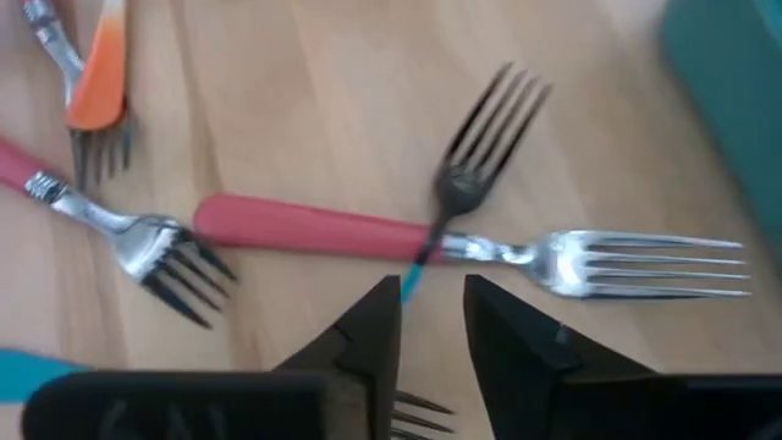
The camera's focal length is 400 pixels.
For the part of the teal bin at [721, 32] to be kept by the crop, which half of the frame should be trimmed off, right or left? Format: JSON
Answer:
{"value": "left"}
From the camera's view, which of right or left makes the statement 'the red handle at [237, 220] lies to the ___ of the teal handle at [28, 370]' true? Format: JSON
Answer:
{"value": "right"}
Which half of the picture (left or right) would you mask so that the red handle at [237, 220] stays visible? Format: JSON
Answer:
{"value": "right"}
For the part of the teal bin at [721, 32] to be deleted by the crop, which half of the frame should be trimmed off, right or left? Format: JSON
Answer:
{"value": "right"}
